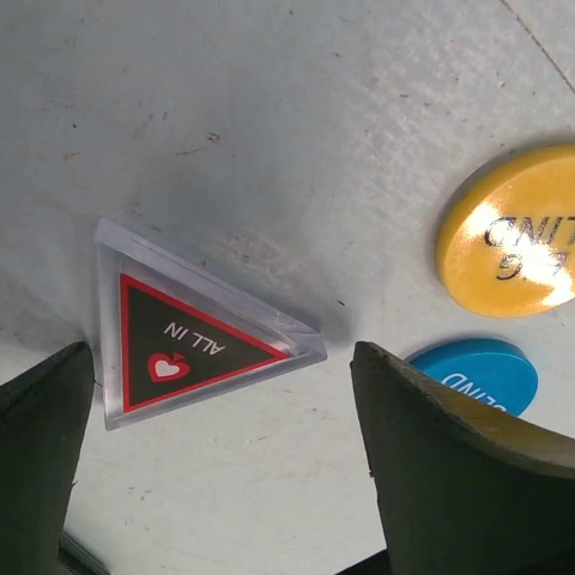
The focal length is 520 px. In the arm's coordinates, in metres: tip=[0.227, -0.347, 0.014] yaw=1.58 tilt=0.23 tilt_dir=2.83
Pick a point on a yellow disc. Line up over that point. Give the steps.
Yellow disc: pixel (543, 227)
Spot straight below the gripper: (221, 350)
Offset right in the image ≈ 0.079 m
Offset up in the image ≈ 0.040 m
Image right, in the arm's axes = (cos(yaw), sin(yaw)) = (cos(1.58), sin(1.58)) = (-0.009, 1.000)
Image up, in the arm's axes = (-sin(yaw), cos(yaw)) = (-1.000, -0.009)
Move = offset right · image right + offset up · image up = 0.079 · (-0.009, 1.000) + 0.040 · (-1.000, -0.009) = (-0.041, 0.079) m
Goal = tip + move = (0.227, -0.347) + (-0.041, 0.079) = (0.186, -0.268) m
Distance to move = √((-0.041)² + 0.079²) = 0.089 m
Already lined up (within 0.02 m)? 0.089 ≥ 0.02, so no
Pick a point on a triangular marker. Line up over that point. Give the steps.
Triangular marker: pixel (197, 340)
Spot straight below the gripper: (221, 350)
Offset right in the image ≈ -0.007 m
Offset up in the image ≈ 0.010 m
Image right, in the arm's axes = (cos(yaw), sin(yaw)) = (cos(1.58), sin(1.58)) = (-0.009, 1.000)
Image up, in the arm's axes = (-sin(yaw), cos(yaw)) = (-1.000, -0.009)
Move = offset right · image right + offset up · image up = -0.007 · (-0.009, 1.000) + 0.010 · (-1.000, -0.009) = (-0.010, -0.007) m
Goal = tip + move = (0.227, -0.347) + (-0.010, -0.007) = (0.217, -0.354) m
Distance to move = √((-0.010)² + (-0.007)²) = 0.012 m
Already lined up (within 0.02 m)? 0.012 < 0.02, so yes
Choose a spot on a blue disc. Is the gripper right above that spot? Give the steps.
Blue disc: pixel (483, 368)
Spot straight below the gripper: (221, 350)
Offset right in the image ≈ 0.082 m
Offset up in the image ≈ -0.013 m
Image right, in the arm's axes = (cos(yaw), sin(yaw)) = (cos(1.58), sin(1.58)) = (-0.009, 1.000)
Image up, in the arm's axes = (-sin(yaw), cos(yaw)) = (-1.000, -0.009)
Move = offset right · image right + offset up · image up = 0.082 · (-0.009, 1.000) + (-0.013) · (-1.000, -0.009) = (0.012, 0.082) m
Goal = tip + move = (0.227, -0.347) + (0.012, 0.082) = (0.239, -0.265) m
Distance to move = √(0.012² + 0.082²) = 0.083 m
Lined up (within 0.02 m)? 0.083 ≥ 0.02, so no
